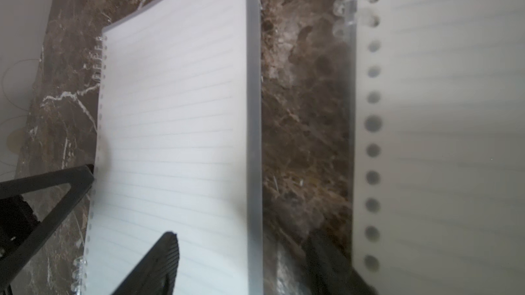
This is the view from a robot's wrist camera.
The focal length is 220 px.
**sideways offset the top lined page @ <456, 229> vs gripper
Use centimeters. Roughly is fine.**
7 right

